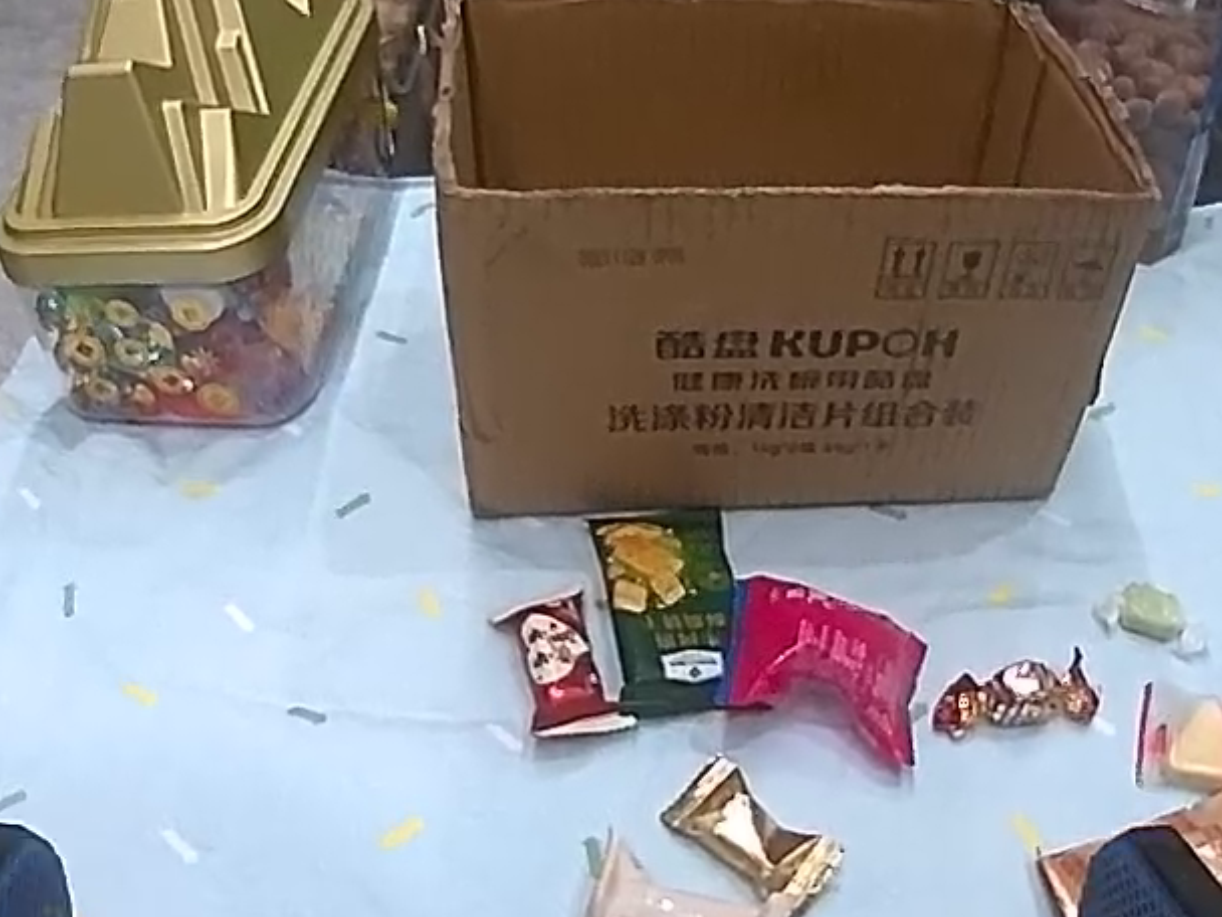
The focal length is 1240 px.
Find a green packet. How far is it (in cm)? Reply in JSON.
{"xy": [666, 608], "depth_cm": 43.1}
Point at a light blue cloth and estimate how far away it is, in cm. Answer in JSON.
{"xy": [230, 769], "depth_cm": 40.4}
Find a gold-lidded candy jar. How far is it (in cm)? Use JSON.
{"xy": [189, 206], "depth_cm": 43.9}
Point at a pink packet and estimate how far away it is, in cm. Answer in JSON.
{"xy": [823, 668], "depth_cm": 39.5}
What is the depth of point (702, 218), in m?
0.367
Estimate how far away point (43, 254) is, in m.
0.442
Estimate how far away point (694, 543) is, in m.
0.455
